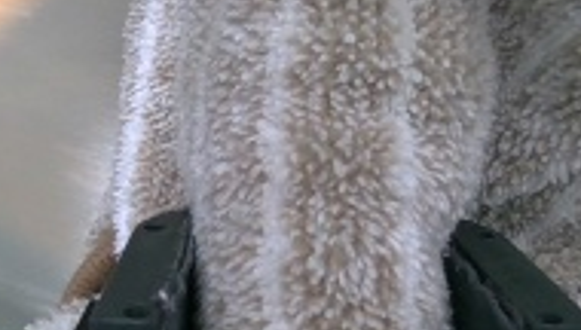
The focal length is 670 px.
Not the pixel distance, the real one: how far is the spot at pixel <411, 197> from the pale fluffy towel at <374, 184>, in mm? Answer: 5 mm
distance from camera to the pale fluffy towel at <374, 184>, in mm? Answer: 80 mm
depth from camera for the spot at pixel <411, 200>
[mm] Answer: 81 mm
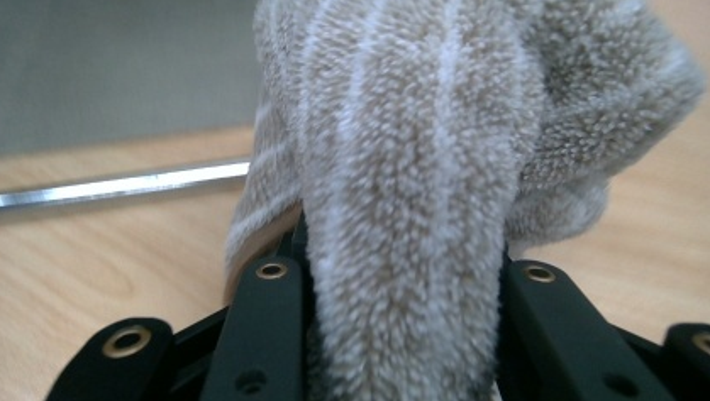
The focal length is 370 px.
Not the pixel distance, the real one: how far is the spot at pixel <124, 247> from the spot at pixel <212, 44>, in mm? Answer: 126 mm
distance from camera to the spot at pixel <151, 214>, in mm? Answer: 140 mm
depth from camera for the spot at pixel <48, 379>
[mm] Answer: 106 mm
